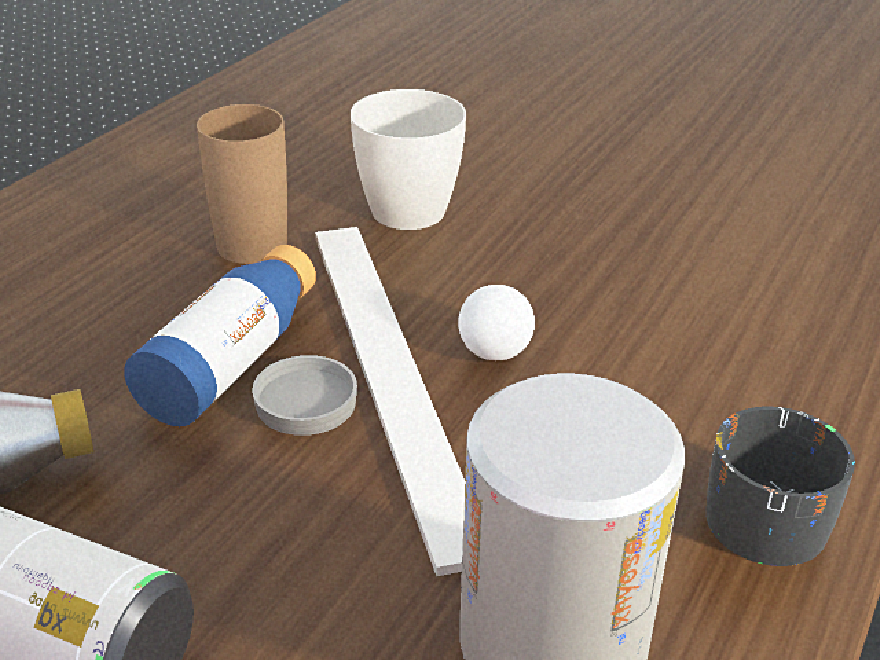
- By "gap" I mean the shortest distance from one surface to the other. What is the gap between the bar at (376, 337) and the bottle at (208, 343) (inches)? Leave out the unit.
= 0.6
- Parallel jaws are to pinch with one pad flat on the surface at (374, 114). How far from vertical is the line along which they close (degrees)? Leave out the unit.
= 86
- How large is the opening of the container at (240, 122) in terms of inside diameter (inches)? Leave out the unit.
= 1.8
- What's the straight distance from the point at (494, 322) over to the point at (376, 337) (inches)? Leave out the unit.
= 2.7
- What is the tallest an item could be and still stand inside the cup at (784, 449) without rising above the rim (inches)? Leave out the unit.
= 1.6
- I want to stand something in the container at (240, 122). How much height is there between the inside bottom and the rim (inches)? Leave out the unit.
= 3.1
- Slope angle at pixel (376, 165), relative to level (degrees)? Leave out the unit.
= 83
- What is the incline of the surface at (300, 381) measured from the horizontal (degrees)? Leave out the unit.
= 0
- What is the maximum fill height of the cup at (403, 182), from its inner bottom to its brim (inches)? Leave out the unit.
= 2.5
